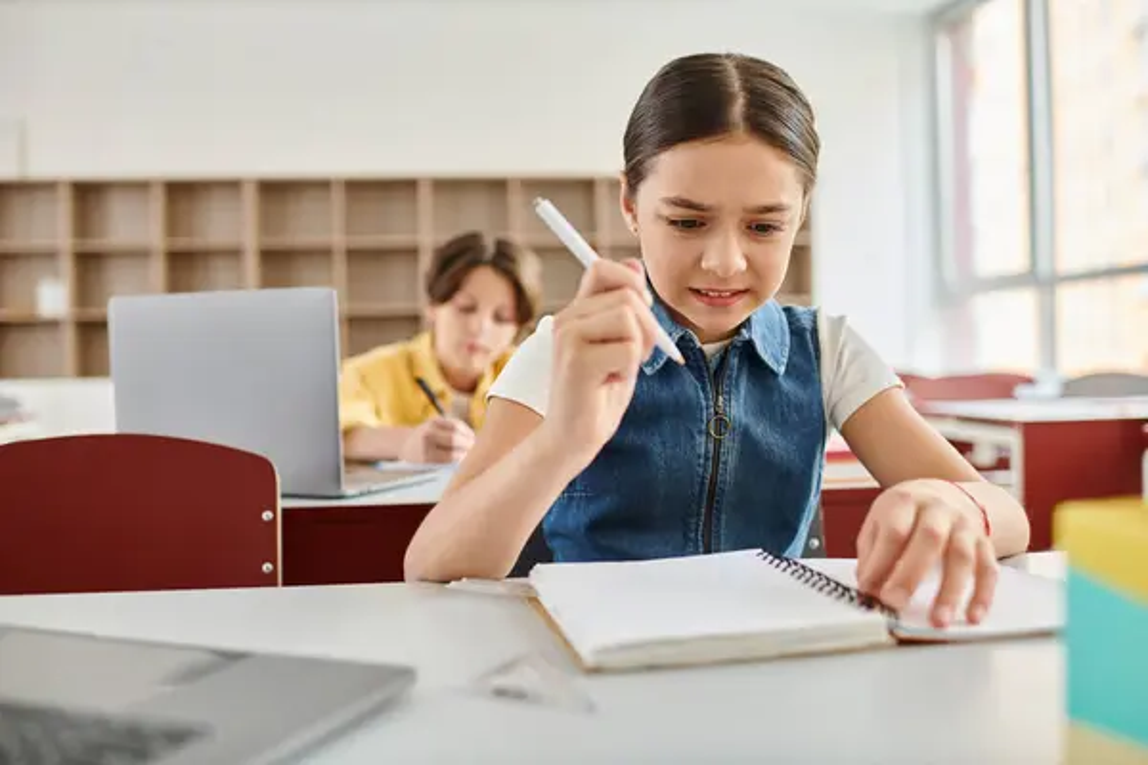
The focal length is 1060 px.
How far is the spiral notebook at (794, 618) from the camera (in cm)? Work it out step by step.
Edges: (549, 618), (1063, 585)
Real size ≈ 34.3 cm
Size in the image = √((1063 - 549)² + (618 - 585)²) = 515 px
Distance from the camera = focal length · real size / size in the image = 1060 · 34.3 / 515 = 70.6 cm
